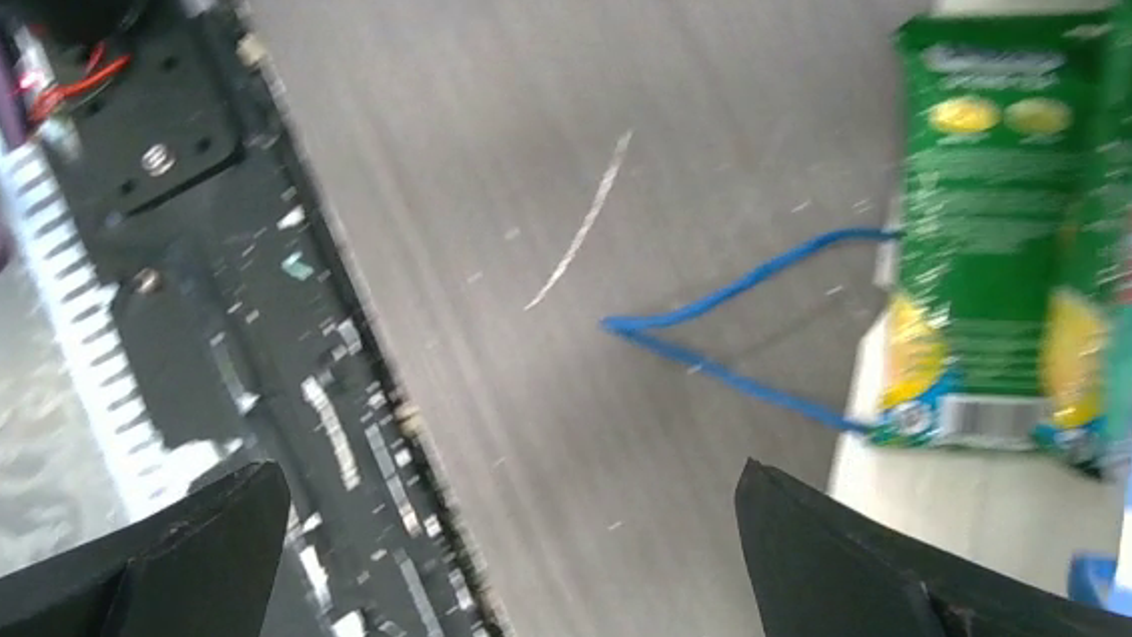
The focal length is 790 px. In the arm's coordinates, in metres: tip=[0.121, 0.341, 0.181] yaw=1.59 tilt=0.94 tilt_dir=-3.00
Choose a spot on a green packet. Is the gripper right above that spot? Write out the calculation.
Green packet: at (1000, 87)
Spot straight below the gripper: (584, 452)
Gap right in the image ≈ 0.146 m
Gap up in the image ≈ 0.126 m
Image right, in the arm's axes = (cos(yaw), sin(yaw)) = (cos(1.59), sin(1.59)) = (-0.019, 1.000)
Image up, in the arm's axes = (-sin(yaw), cos(yaw)) = (-1.000, -0.019)
Move = gap right × image right + gap up × image up = 0.146 × (-0.019, 1.000) + 0.126 × (-1.000, -0.019) = (-0.129, 0.144) m
New position = tip + move = (0.121, 0.341) + (-0.129, 0.144) = (-0.008, 0.485) m
Length of the move = √((-0.129)² + 0.144²) = 0.193 m
Lined up (within 0.02 m)? 0.193 ≥ 0.02, so no
